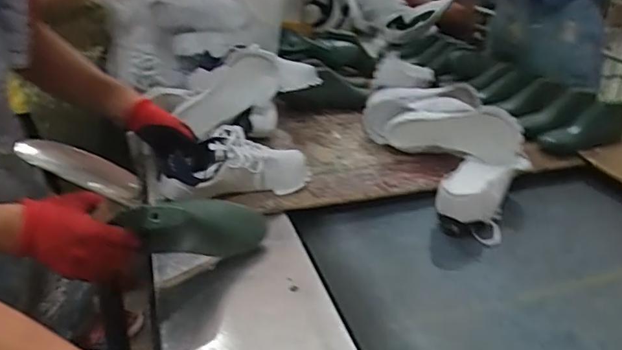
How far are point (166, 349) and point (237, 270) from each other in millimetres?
186

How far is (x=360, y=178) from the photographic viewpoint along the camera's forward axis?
1.047 metres

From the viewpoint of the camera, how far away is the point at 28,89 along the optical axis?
3.647 ft

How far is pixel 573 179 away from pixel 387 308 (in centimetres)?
61.1

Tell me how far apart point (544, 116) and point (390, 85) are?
39.1 centimetres

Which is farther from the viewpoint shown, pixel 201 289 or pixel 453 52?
pixel 453 52

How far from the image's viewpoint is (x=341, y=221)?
94.8 cm

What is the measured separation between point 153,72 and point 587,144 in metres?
1.049

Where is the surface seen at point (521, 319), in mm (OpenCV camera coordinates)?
(313, 214, 749)

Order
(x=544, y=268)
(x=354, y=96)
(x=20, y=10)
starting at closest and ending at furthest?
1. (x=20, y=10)
2. (x=544, y=268)
3. (x=354, y=96)

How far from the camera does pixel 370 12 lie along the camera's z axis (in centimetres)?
198.3

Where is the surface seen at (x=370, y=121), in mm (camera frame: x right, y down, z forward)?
(140, -126, 1179)

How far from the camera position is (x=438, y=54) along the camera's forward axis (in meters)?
1.638

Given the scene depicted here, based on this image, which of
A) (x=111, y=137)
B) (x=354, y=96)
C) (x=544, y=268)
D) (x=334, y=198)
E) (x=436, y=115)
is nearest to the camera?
(x=544, y=268)

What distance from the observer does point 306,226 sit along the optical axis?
92.0 centimetres

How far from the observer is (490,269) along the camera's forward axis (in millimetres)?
860

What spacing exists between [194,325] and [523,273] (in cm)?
54.2

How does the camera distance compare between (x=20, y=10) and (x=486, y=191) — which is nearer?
(x=20, y=10)

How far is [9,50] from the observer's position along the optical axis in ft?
2.294

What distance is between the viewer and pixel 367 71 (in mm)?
1606

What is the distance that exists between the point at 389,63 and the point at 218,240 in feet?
2.515

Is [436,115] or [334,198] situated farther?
[436,115]

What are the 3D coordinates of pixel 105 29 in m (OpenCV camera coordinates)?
(-0.503, -0.357, 1.216)
